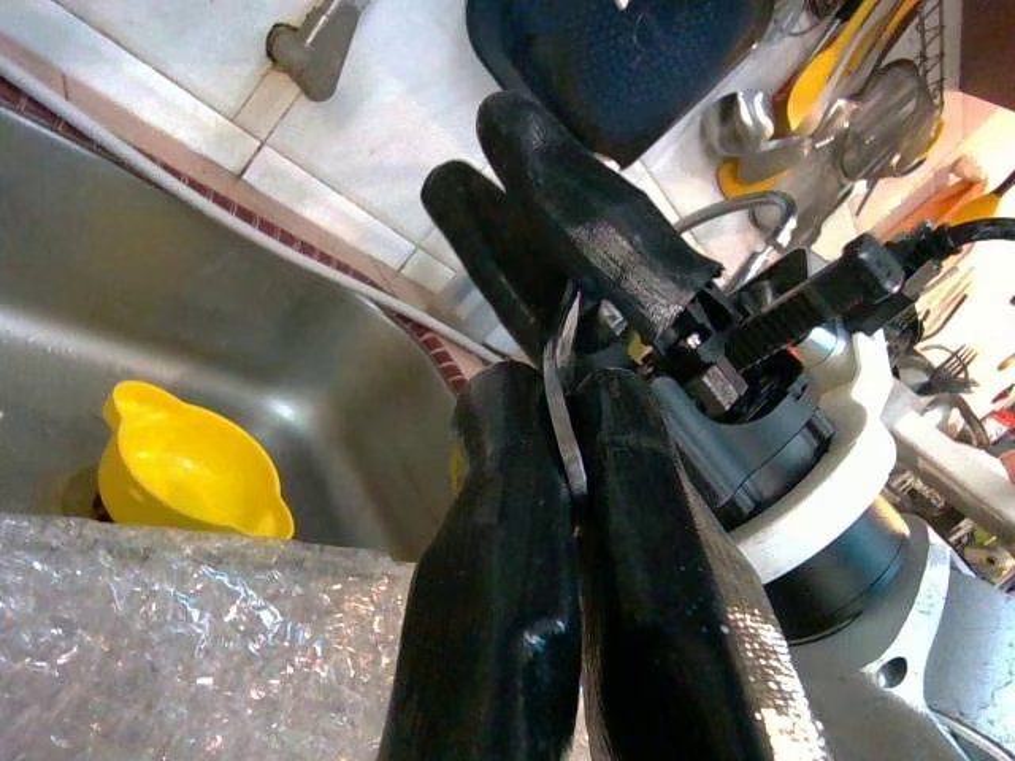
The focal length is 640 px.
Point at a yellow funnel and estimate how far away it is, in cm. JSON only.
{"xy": [183, 466], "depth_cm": 43.8}
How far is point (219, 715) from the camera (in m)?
0.149
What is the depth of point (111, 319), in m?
0.457
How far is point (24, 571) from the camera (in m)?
0.140
